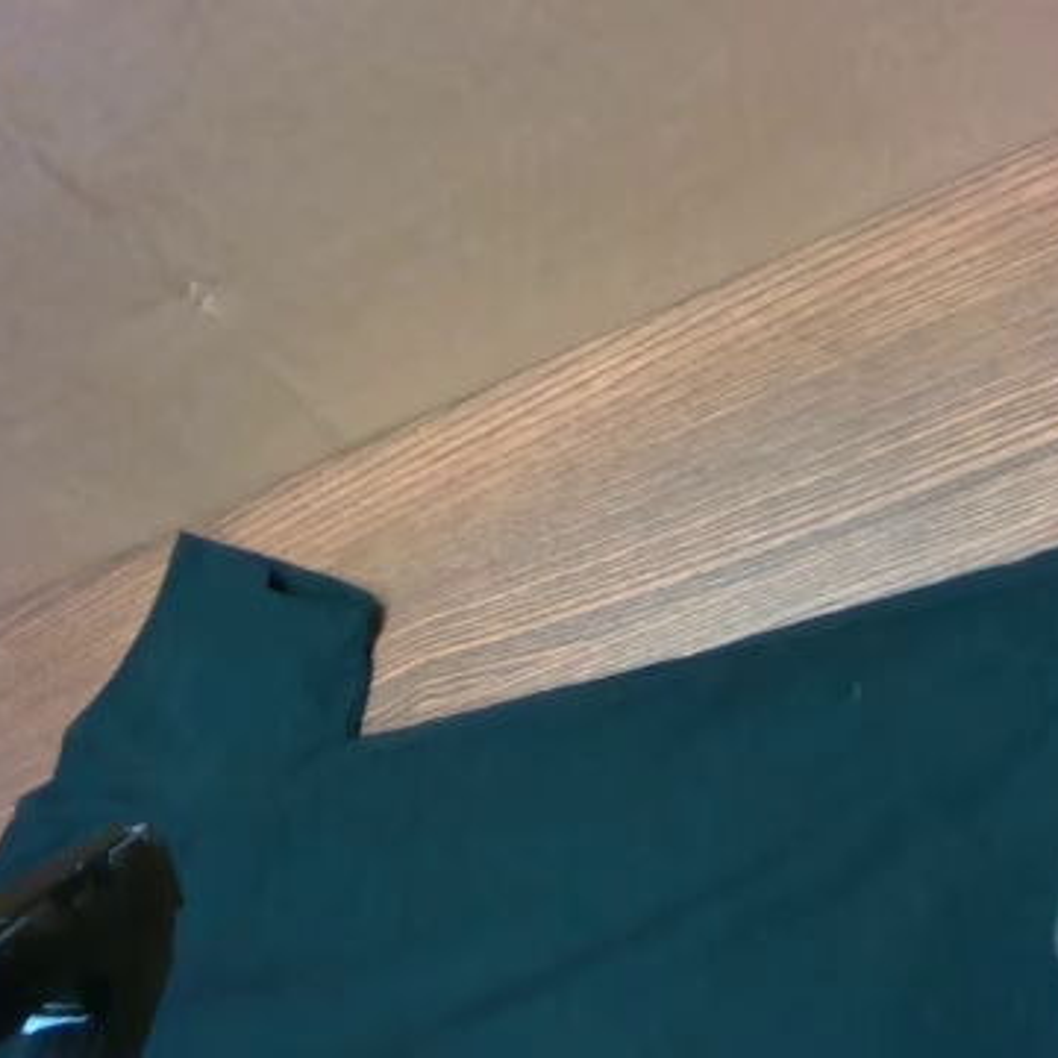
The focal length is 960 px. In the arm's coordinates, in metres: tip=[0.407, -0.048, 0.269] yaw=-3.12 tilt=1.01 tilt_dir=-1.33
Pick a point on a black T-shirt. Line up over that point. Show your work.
Black T-shirt: at (715, 853)
Going straight down, the gripper lands at: (882, 1033)
Offset right in the image ≈ -0.055 m
Offset up in the image ≈ 0.062 m
Image right, in the arm's axes = (cos(yaw), sin(yaw)) = (cos(-3.12), sin(-3.12)) = (-1.000, -0.022)
Image up, in the arm's axes = (-sin(yaw), cos(yaw)) = (0.022, -1.000)
Move = offset right × image right + offset up × image up = -0.055 × (-1.000, -0.022) + 0.062 × (0.022, -1.000) = (0.056, -0.061) m
Target = tip + move = (0.407, -0.048) + (0.056, -0.061) = (0.463, -0.109) m
Distance to move = √(0.056² + (-0.061)²) = 0.083 m
Lined up before the move (within 0.02 m)? 0.083 ≥ 0.02, so no
